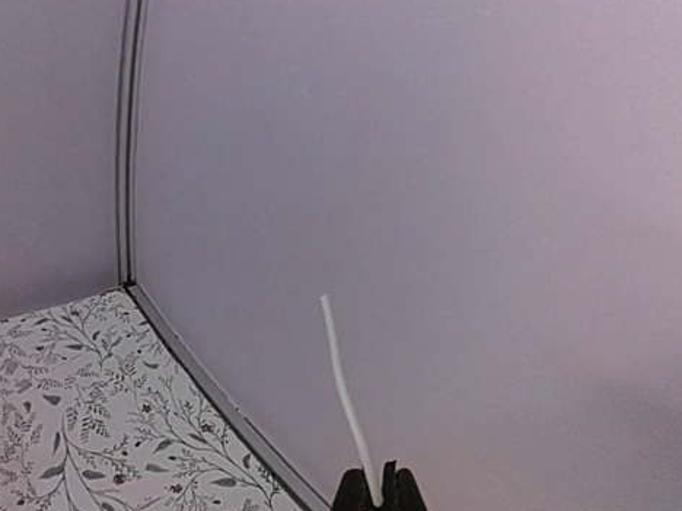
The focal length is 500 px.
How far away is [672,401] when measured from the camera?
260 millimetres

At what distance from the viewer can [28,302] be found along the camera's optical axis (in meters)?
0.805

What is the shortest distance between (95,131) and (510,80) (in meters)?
0.712

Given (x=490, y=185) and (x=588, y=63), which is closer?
(x=588, y=63)

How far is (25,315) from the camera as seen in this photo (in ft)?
2.452

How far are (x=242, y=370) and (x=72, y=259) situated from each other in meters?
0.435

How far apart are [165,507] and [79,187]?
21.89 inches

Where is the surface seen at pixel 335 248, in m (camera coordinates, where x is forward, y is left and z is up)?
(0.464, 0.005, 0.007)

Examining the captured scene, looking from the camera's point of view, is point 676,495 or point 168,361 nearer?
point 676,495

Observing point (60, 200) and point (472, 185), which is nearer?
point (472, 185)

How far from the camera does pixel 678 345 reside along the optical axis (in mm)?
253

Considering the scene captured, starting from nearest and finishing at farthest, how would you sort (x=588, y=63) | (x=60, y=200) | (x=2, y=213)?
(x=588, y=63) → (x=2, y=213) → (x=60, y=200)

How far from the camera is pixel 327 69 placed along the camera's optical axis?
42.4 cm

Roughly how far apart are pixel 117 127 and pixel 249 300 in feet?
1.417

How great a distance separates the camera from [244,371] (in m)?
0.656

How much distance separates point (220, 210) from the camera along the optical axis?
2.002ft

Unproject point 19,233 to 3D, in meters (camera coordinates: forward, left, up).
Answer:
(0.745, 0.561, 0.032)

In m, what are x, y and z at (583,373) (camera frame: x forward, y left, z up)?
(0.306, -0.165, -0.082)

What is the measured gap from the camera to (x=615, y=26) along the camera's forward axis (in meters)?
0.241

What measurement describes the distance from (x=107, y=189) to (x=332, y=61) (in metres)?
0.589

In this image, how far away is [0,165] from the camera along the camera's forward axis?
0.672m

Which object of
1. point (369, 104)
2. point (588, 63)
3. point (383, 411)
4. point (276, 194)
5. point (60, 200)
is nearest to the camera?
point (588, 63)

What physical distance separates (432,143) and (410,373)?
19.9 cm
